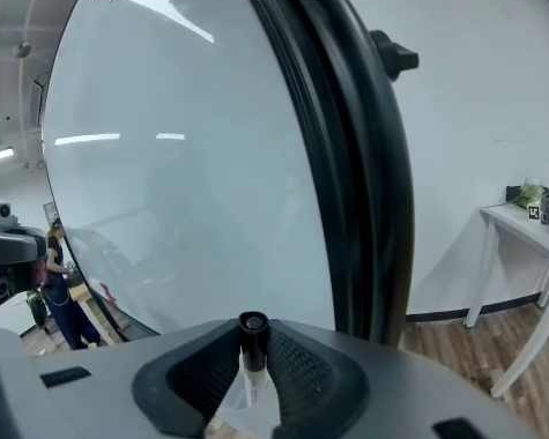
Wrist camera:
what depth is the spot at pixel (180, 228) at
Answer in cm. about 13.2 cm
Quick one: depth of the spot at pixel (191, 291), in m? about 0.156 m
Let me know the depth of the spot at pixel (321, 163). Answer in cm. about 7.9 cm
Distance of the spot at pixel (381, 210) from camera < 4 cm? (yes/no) no
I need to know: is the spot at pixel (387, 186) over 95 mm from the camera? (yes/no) no
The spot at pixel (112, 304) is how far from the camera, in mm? about 392 mm
